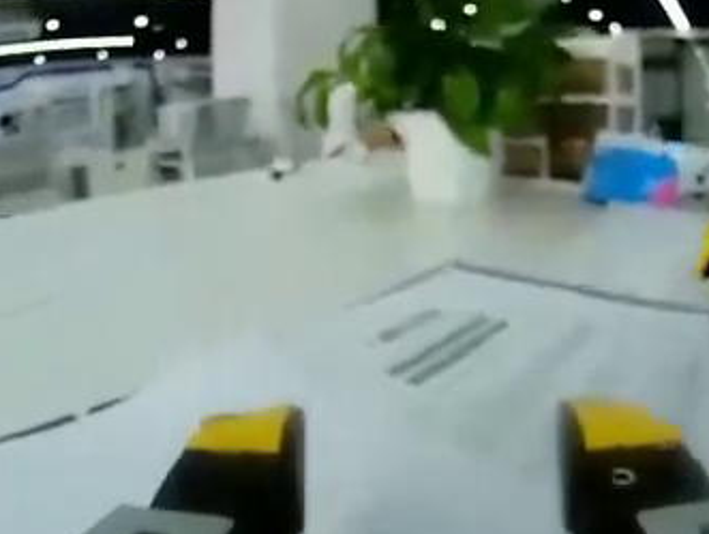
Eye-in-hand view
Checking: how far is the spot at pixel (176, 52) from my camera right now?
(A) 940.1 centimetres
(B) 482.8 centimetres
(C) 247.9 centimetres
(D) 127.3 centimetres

B

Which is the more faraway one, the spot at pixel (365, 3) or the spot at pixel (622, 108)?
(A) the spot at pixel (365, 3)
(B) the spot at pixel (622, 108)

A

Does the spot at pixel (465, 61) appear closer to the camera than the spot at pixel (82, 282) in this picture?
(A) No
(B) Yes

A

